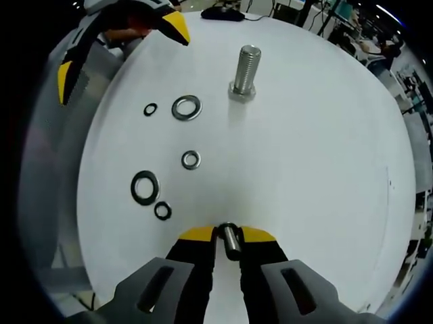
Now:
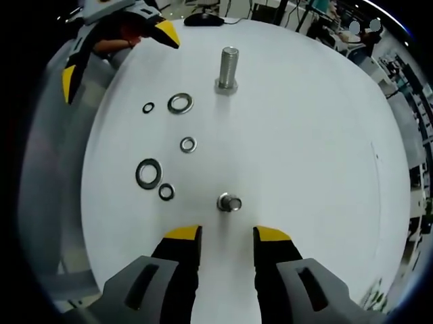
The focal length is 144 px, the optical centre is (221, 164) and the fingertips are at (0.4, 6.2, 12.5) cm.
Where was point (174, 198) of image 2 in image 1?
[171, 217]
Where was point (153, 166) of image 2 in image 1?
[149, 180]
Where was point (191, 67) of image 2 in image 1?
[204, 65]
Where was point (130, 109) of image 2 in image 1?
[131, 109]
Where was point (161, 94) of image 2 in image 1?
[166, 95]
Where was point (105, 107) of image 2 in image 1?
[107, 103]
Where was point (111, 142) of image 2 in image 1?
[108, 145]
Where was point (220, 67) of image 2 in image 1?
[237, 69]
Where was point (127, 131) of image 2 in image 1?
[125, 134]
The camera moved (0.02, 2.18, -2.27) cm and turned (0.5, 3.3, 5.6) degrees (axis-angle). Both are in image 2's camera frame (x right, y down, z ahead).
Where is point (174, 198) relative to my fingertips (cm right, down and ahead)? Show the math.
Match in image 1: (171, 217)
Lens distortion: too large to triangulate
Depth by eye ≈ 14.4 cm
Right of the camera ≈ -5.0 cm
Down from the camera ≈ 3.6 cm
From the fingertips = (right, down, depth) − fingertips = (-5.0, 3.6, 14.4) − (0.4, 6.2, 12.5) = (-5.4, -2.6, 1.9) cm
Between the fingers? no
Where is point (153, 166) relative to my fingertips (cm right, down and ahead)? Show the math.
Match in image 1: (149, 180)
Lens distortion: too large to triangulate
Depth by eye ≈ 14.9 cm
Right of the camera ≈ -7.7 cm
Down from the camera ≈ 0.2 cm
From the fingertips = (right, down, depth) − fingertips = (-7.7, 0.2, 14.9) − (0.4, 6.2, 12.5) = (-8.1, -6.0, 2.4) cm
Between the fingers? no
